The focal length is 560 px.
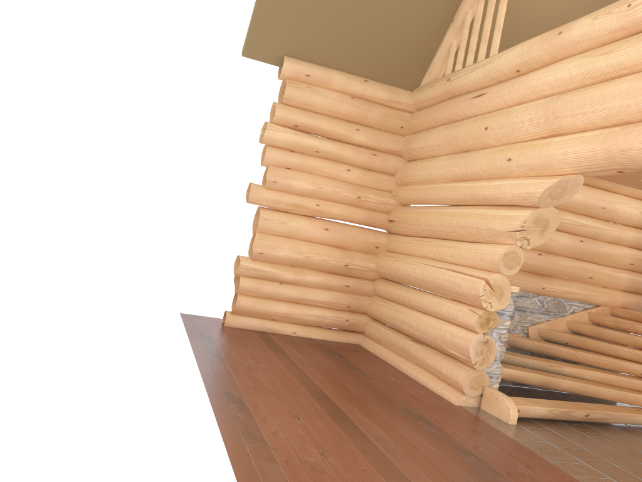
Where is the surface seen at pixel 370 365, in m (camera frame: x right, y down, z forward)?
(0.71, 1.77, 7.91)

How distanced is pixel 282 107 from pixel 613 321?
6.01m

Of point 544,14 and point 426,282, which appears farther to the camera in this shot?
point 544,14

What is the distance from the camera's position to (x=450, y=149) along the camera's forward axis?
8.03 meters

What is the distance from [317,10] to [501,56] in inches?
114

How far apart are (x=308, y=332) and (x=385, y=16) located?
203 inches

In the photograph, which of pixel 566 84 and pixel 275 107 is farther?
pixel 275 107

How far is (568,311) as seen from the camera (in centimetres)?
863

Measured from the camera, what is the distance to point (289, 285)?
910 centimetres

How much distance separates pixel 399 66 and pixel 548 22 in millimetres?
2447

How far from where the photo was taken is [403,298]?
837 centimetres

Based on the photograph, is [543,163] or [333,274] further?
[333,274]

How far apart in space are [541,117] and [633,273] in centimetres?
415

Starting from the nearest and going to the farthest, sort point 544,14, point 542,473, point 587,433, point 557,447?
point 542,473 → point 557,447 → point 587,433 → point 544,14

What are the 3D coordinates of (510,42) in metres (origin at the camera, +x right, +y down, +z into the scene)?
(3.09, -3.23, 9.09)

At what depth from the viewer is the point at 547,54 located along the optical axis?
6.32 meters

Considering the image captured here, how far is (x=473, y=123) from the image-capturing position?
737 centimetres

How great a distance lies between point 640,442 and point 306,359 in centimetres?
413

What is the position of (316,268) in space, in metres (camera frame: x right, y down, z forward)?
(-0.07, 0.45, 9.18)

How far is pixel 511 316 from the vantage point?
27.0ft

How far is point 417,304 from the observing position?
26.1 ft

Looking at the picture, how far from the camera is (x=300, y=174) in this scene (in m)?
8.98

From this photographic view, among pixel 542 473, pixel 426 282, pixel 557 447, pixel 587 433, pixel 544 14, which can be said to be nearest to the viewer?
pixel 542 473
